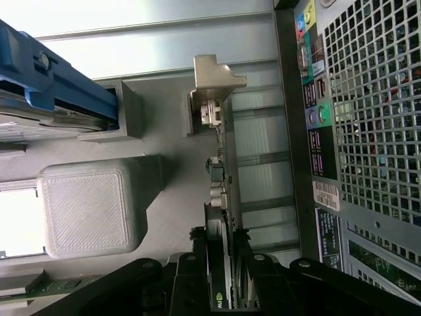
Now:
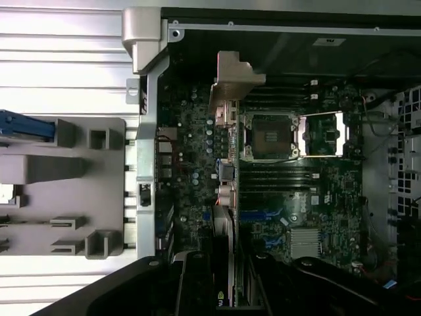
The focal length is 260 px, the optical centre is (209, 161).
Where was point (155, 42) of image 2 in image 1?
out of view
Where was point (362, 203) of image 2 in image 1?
out of view
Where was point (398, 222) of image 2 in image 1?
out of view
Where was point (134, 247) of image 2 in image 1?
hidden
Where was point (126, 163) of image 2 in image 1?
[240, 153]
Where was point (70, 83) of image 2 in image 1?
[119, 21]
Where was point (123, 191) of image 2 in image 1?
[241, 206]
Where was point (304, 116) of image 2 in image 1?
out of view
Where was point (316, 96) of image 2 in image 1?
out of view
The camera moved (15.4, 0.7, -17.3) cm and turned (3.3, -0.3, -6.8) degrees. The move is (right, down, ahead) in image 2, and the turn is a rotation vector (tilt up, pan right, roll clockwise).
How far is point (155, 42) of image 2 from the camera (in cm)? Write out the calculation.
In image 1: out of view, so can't triangulate
Depth by eye ≈ 23.2 cm
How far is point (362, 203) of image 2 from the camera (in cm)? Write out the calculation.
In image 1: out of view, so can't triangulate
Depth by eye ≈ 39.0 cm
